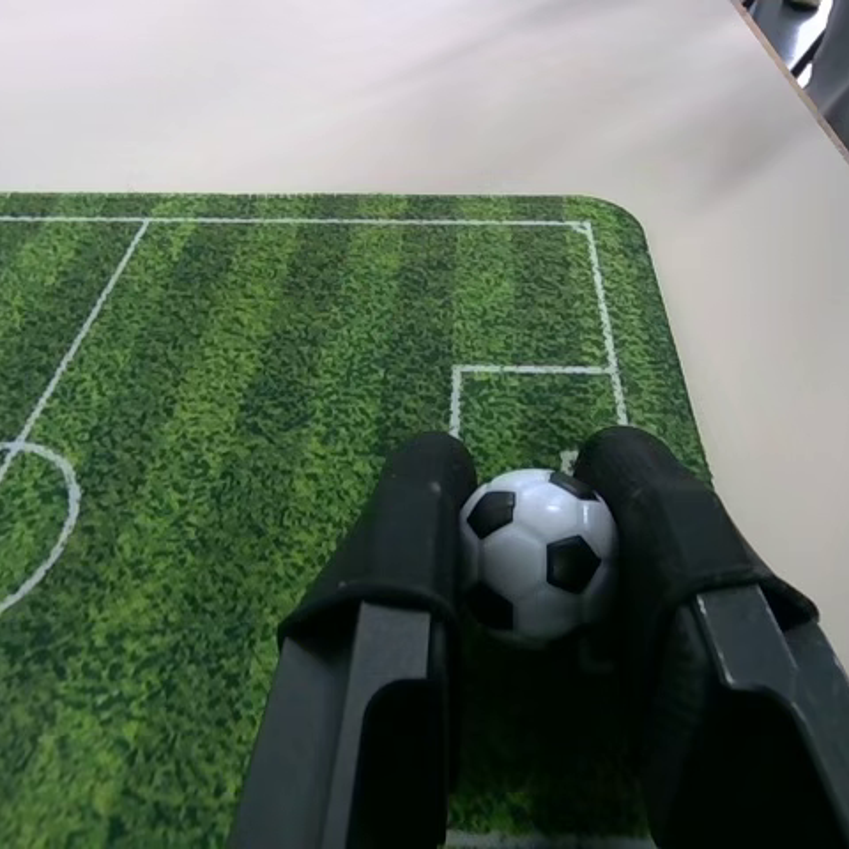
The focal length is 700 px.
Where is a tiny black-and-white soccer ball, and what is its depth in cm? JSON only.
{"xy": [535, 554], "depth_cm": 7.6}
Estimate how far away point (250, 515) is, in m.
0.11
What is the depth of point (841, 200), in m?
0.18
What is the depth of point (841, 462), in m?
0.12
